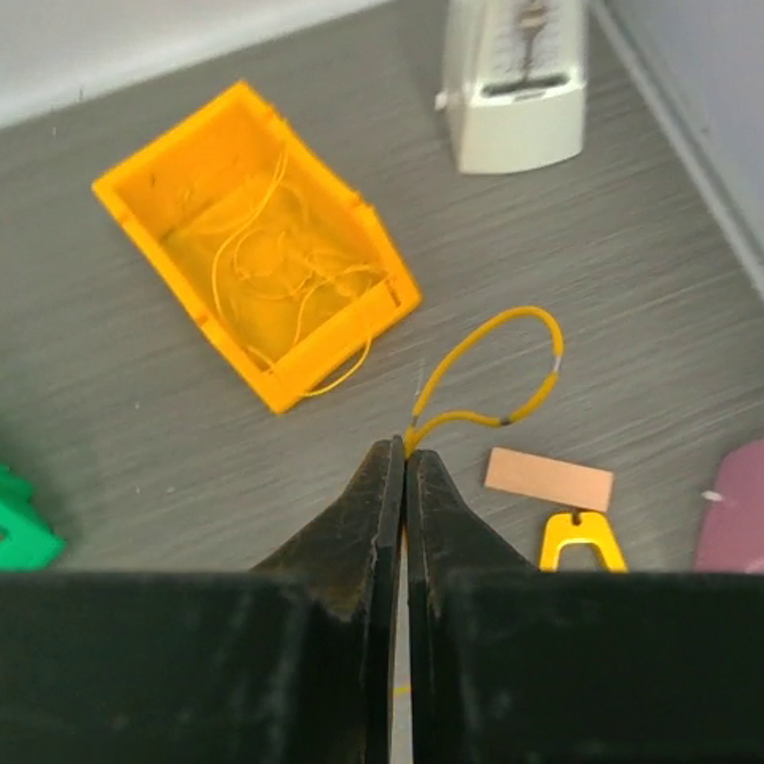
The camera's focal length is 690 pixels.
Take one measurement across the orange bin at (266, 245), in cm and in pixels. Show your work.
Physical span ~ 12.0 cm
Opposite edges: (184, 307), (344, 184)
Span in the image = sqrt((344 - 184)**2 + (307 - 184)**2) = 202 px
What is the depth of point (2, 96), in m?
0.54
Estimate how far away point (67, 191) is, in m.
0.52
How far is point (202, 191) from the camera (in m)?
0.48
